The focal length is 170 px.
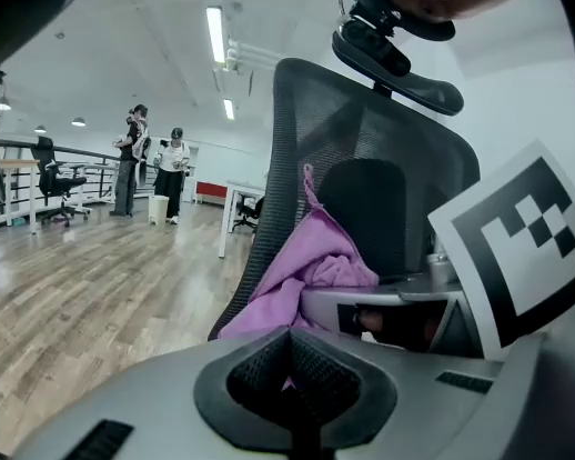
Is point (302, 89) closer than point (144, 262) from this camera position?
Yes

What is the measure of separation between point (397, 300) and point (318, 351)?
0.163ft

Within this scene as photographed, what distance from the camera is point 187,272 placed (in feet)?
3.891

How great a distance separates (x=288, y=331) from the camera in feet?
0.309

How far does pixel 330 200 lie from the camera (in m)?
0.200

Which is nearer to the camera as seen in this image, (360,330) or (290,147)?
(360,330)

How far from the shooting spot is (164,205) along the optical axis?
7.494 ft

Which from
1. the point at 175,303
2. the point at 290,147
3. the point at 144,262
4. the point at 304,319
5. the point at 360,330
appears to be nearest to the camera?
the point at 360,330

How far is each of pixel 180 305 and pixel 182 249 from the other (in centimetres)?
93.6

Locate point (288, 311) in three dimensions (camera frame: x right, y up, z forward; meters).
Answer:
(0.000, -0.068, 0.128)

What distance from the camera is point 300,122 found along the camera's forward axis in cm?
21.7

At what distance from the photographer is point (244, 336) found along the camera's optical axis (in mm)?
85

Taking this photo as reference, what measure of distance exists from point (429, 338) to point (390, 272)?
0.485ft

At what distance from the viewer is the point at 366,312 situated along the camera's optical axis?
0.088 metres

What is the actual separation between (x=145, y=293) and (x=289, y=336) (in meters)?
1.166

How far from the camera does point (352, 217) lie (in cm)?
20.2

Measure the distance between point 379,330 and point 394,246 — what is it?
15.7 cm

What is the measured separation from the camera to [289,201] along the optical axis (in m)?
0.183

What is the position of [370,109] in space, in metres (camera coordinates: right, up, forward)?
(0.147, 0.219, 0.248)

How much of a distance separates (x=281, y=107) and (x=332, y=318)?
0.276 metres

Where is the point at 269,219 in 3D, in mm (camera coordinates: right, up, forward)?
(-19, 11, 175)

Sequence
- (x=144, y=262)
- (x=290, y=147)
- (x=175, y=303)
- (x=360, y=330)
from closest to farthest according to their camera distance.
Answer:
1. (x=360, y=330)
2. (x=290, y=147)
3. (x=175, y=303)
4. (x=144, y=262)

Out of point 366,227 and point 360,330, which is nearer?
point 360,330
